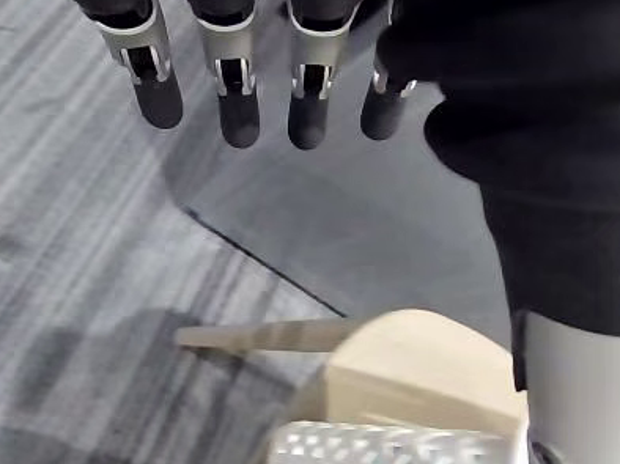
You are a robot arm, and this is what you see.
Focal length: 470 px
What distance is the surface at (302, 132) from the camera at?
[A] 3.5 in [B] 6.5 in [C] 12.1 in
[B]

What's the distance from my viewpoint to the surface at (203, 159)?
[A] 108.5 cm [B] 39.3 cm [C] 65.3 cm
[C]

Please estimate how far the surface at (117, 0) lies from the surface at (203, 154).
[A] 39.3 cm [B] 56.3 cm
[B]

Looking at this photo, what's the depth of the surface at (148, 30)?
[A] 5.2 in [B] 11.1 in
[A]

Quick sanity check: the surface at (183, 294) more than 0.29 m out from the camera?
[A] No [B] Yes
[B]

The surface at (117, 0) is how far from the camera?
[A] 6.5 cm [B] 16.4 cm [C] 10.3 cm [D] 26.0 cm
[C]

